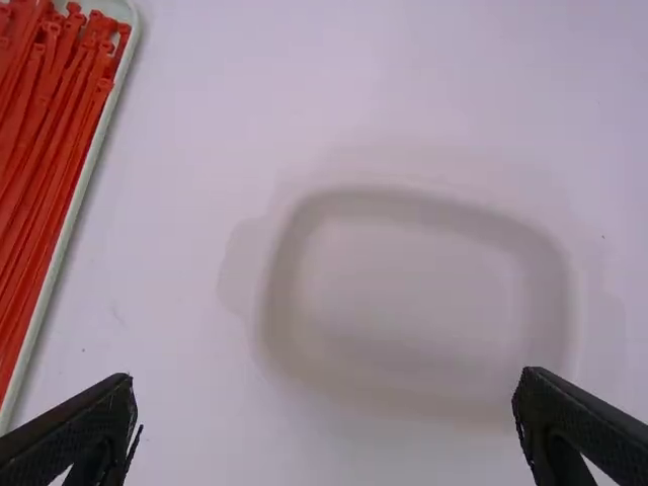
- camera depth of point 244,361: 27cm
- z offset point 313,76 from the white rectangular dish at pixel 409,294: 4cm
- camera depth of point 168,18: 33cm
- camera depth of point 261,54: 32cm
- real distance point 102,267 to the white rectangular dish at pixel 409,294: 22cm
